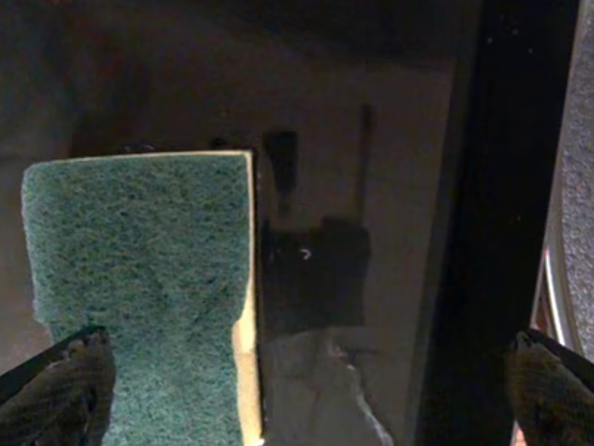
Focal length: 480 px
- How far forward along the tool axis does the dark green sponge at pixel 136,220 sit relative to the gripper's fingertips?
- about 0.027 m
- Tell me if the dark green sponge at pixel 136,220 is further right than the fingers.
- no
